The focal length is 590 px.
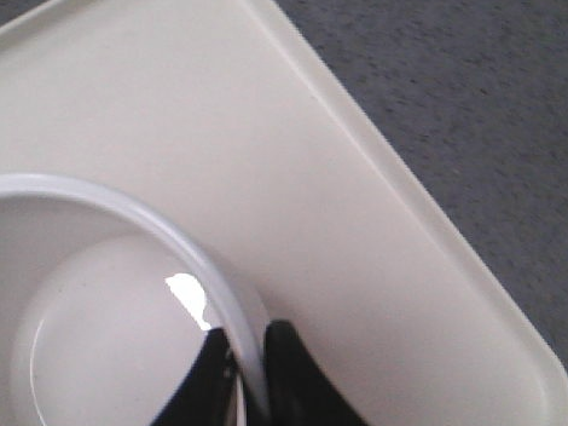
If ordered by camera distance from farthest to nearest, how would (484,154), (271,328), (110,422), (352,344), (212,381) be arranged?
(484,154) > (352,344) > (110,422) > (271,328) > (212,381)

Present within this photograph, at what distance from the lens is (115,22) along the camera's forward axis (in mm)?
291

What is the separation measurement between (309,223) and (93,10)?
0.148 m

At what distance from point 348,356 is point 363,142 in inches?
4.18

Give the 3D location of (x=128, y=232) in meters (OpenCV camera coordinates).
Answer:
(-0.043, 0.006, 0.162)

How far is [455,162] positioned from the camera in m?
0.321

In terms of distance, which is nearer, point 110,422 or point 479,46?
point 110,422

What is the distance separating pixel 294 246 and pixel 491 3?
189 mm

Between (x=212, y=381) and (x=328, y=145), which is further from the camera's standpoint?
(x=328, y=145)

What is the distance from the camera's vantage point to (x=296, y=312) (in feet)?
0.921

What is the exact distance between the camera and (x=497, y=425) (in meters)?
0.291

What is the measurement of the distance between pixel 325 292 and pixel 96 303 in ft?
0.455

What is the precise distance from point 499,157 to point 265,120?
0.425 feet

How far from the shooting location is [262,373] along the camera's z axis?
9.8cm

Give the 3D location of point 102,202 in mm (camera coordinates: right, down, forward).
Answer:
(-35, -2, 112)

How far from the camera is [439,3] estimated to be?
0.343 m

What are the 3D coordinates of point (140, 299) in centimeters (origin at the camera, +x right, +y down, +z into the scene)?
(-4.1, 2.5, 17.0)

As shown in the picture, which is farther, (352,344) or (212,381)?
(352,344)

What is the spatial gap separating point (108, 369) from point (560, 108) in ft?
0.952

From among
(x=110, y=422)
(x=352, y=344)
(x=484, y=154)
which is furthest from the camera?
(x=484, y=154)

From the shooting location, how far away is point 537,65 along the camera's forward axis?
349 millimetres

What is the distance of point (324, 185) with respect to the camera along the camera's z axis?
298 mm

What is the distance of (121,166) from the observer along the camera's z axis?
0.904 feet
